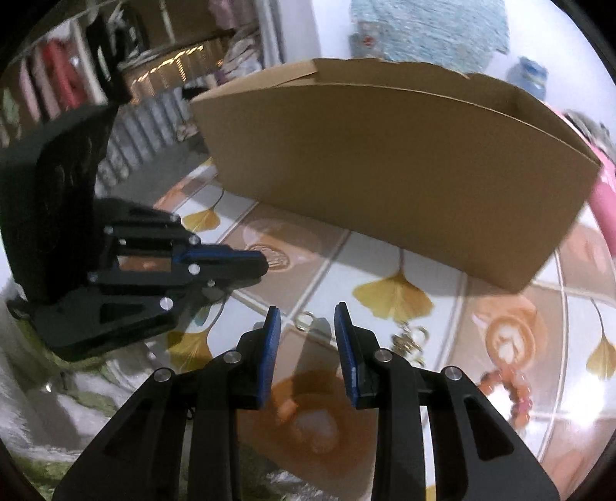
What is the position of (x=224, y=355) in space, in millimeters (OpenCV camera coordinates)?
(-30, 37, 79)

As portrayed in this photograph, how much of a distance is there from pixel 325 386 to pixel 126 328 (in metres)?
0.106

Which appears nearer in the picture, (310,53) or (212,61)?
(310,53)

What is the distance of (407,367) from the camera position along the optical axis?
0.230ft

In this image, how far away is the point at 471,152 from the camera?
82mm

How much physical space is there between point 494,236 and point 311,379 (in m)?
0.134

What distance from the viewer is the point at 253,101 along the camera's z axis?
0.430 ft

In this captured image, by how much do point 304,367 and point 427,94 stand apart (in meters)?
0.151

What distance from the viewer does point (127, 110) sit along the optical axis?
1.447m

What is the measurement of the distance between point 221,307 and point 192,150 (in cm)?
196.4

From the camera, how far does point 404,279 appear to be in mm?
148

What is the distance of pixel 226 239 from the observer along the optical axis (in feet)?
0.666

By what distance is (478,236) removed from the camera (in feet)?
0.371

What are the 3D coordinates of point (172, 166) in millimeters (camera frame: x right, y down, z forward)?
(-1053, -697, 1569)

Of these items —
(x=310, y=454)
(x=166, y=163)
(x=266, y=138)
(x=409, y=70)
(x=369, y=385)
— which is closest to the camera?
(x=369, y=385)

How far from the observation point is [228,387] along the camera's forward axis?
64mm

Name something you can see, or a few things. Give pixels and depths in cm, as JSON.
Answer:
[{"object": "cardboard box", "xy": [404, 185], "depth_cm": 12.2}]

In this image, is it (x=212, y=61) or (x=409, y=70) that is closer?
(x=409, y=70)
